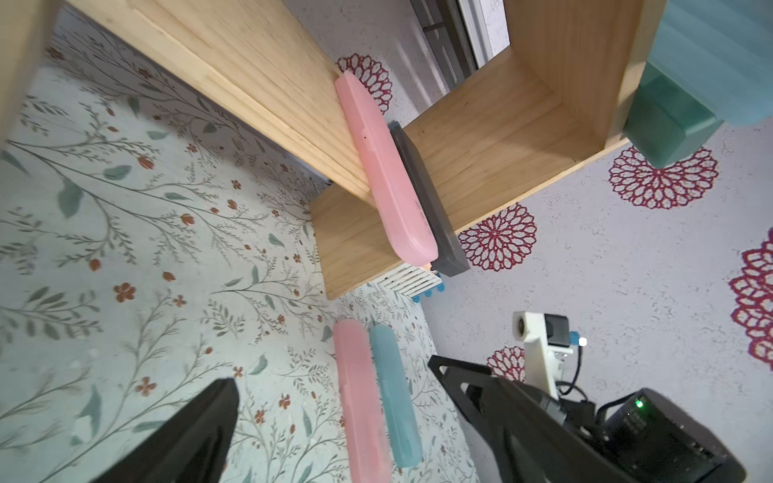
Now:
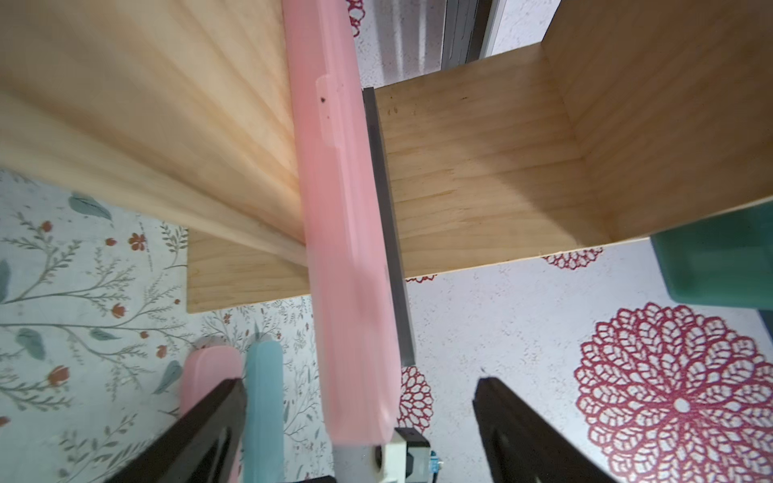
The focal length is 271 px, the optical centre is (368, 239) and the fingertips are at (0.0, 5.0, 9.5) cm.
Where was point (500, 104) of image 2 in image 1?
[492, 96]
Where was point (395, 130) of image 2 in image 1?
[425, 143]
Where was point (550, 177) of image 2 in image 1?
[542, 126]
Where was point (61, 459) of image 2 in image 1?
[290, 359]
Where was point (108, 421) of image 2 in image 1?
[304, 348]
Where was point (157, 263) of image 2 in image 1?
[307, 270]
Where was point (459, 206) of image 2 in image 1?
[480, 171]
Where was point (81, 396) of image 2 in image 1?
[291, 331]
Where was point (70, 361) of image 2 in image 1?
[283, 313]
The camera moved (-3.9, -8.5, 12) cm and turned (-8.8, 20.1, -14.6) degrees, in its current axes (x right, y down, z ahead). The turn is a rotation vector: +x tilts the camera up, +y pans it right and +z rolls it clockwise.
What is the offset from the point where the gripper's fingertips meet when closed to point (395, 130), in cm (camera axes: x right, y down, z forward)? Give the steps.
Match in image 1: (425, 143)
Lens distortion: small
Without the rotation = (425, 143) rotated by (8.8, -20.1, 14.6) degrees = (359, 103)
Disparity in x = 359 − 395 = -36 px
Pixels from centre = 359 − 368 = -9 px
Depth = (focal length × move right − pixels from centre × move ahead) ÷ disparity = (271 × (-3.9) − (-9) × 12) ÷ (-36) = (-1056.9 − (-108)) ÷ (-36) = -948.9 ÷ (-36) = 26.4 cm
Right of the camera ≈ 2.6 cm
Down from the camera ≈ -10.0 cm
Offset = (right, down, depth) − fingertips = (2.6, -10.0, 26.4) − (0.0, 5.0, 9.5) = (2.6, -15.0, 16.9) cm
If I closed now, would that point be between the fingertips? no
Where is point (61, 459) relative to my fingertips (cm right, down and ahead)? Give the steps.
Match in image 1: (290, 359)
Lens distortion: small
Without the rotation = (290, 359) rotated by (8.8, -20.1, 14.6) degrees = (150, 291)
Disparity in y = 291 − 459 = -168 px
Pixels from centre = 291 − 239 = 52 px
Depth = (focal length × move down − pixels from centre × move ahead) ÷ disparity = (271 × (-8.5) − 52 × 12) ÷ (-168) = (-2303.5 − 624) ÷ (-168) = -2927.5 ÷ (-168) = 17.4 cm
Right of the camera ≈ -19.8 cm
Down from the camera ≈ 13.4 cm
Offset = (right, down, depth) − fingertips = (-19.8, 13.4, 17.4) − (0.0, 5.0, 9.5) = (-19.8, 8.4, 7.9) cm
If I closed now, would that point be between the fingertips? no
